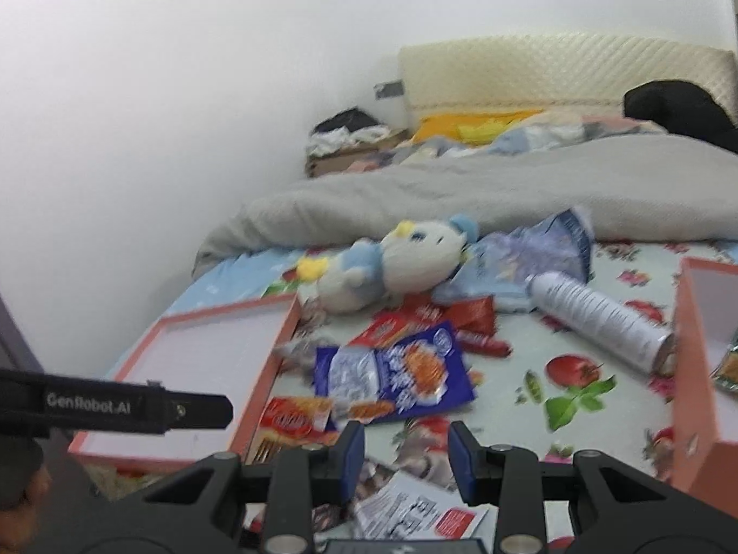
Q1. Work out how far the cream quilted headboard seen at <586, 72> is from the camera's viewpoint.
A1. Depth: 152 centimeters.

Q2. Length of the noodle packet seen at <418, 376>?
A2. 17 centimeters.

